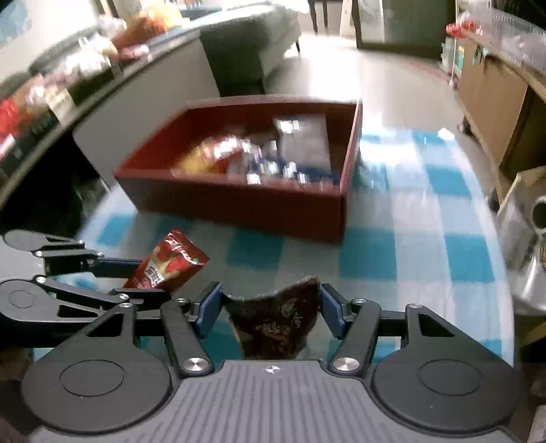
Could you check which is nearer to the camera, the checked table at x=427, y=239 or the dark brown packet at x=276, y=324?
dark brown packet
Is the spot at pixel x=267, y=243 more distant from the camera than 18 cm?
Yep.
Straight-line distance, the checked table at x=427, y=239 to the dark brown packet at x=276, y=324 (cm)?
18.4
How far off is the spot at pixel x=411, y=172 from whoever took this picture (cm)?
27.8
Of the spot at pixel x=475, y=260 and the spot at pixel x=200, y=138, which one is farther from the camera?
spot at pixel x=200, y=138
which one is more distant the spot at pixel x=129, y=219 or the spot at pixel x=262, y=19
spot at pixel x=262, y=19
